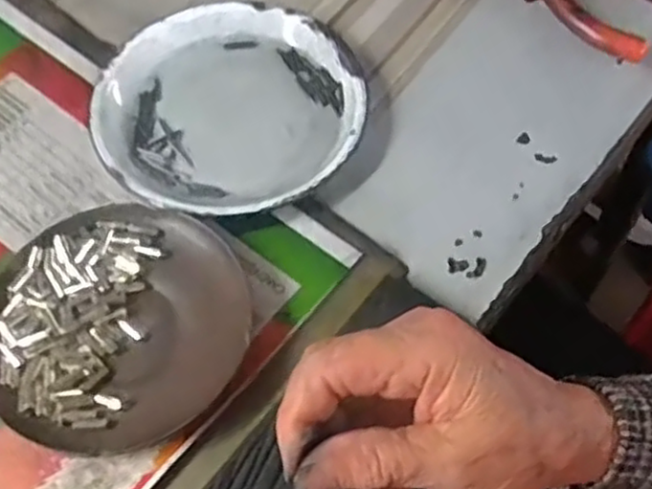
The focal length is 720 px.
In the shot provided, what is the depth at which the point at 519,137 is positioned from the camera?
379 mm

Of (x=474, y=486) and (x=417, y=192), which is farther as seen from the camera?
(x=417, y=192)

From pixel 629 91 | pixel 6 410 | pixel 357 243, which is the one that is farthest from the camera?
pixel 629 91

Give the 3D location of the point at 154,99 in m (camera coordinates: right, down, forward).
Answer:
(-0.087, -0.073, 0.405)

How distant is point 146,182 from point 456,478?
21.4 centimetres

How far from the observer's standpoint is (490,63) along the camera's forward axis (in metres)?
0.402

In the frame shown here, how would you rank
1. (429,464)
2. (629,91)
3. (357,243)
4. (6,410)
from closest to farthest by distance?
(429,464)
(6,410)
(357,243)
(629,91)

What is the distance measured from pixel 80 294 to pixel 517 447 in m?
0.206

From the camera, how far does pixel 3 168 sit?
392 mm

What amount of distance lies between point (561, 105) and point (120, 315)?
0.248 metres

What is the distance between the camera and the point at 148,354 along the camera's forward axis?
0.327m

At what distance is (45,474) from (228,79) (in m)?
0.220

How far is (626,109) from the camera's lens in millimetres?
385

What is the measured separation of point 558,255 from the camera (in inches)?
41.73

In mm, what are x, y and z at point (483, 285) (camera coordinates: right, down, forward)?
(76, 20, 337)

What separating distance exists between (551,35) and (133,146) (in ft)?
0.766

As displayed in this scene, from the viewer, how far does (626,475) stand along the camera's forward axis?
260 millimetres

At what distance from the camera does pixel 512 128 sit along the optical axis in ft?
1.250

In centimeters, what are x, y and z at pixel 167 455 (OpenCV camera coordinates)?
(-6.6, 9.0, 30.6)

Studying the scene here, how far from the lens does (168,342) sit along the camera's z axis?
0.329m

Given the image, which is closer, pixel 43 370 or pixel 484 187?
pixel 43 370

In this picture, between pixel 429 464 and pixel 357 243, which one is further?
pixel 357 243

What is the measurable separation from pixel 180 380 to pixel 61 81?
19.2 cm
